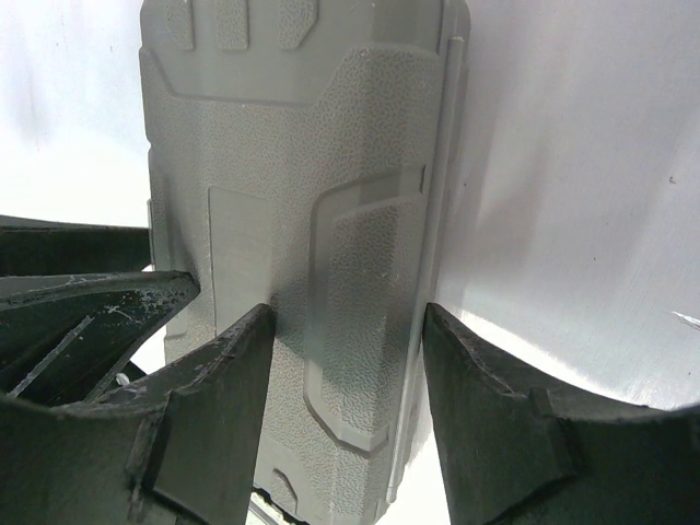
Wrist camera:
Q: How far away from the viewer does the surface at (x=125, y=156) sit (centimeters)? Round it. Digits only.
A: 27
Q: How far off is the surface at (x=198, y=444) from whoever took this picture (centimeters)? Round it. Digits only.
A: 7
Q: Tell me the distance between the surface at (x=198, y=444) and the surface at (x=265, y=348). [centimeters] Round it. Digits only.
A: 6
